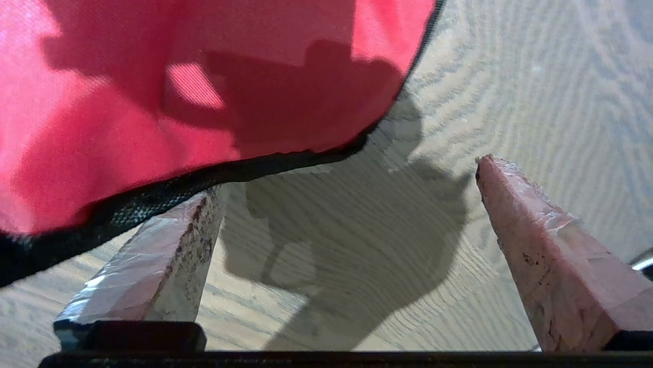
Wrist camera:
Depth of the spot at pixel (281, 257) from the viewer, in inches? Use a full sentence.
Relative to the camera, the spot at pixel (281, 257) sits at a depth of 9.7 inches.
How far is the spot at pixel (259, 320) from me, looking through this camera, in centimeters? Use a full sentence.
The spot at pixel (259, 320) appears at a camera distance of 28.0 centimeters.
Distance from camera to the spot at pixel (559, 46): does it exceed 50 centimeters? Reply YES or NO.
NO
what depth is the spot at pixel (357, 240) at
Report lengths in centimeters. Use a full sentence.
The distance from the camera to the spot at pixel (357, 240) is 25.3 centimeters.
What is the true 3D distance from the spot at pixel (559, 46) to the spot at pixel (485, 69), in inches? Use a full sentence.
The distance of the spot at pixel (559, 46) from the spot at pixel (485, 69) is about 2.0 inches.
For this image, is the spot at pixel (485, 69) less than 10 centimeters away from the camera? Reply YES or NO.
NO
